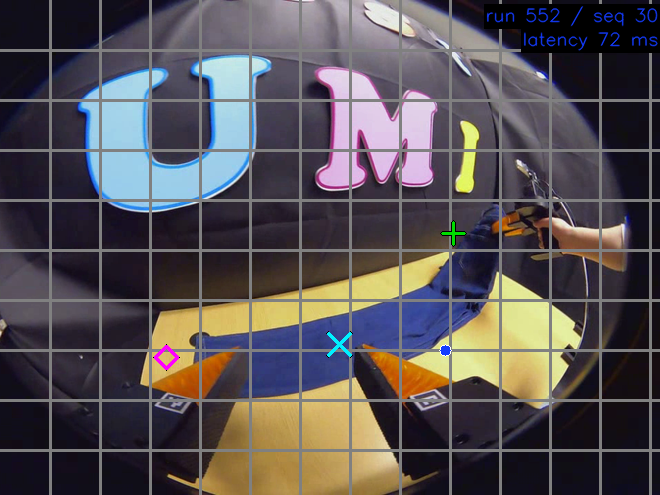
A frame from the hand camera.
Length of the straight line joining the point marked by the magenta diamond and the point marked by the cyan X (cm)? ~38.8 centimeters
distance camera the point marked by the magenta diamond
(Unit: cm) ~32.0 centimeters
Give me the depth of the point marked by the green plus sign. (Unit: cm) ~73.0 centimeters
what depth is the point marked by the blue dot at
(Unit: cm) ~42.9 centimeters
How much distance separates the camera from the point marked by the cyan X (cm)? ~42.8 centimeters
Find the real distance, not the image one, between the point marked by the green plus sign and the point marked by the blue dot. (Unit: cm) ~48.4 centimeters
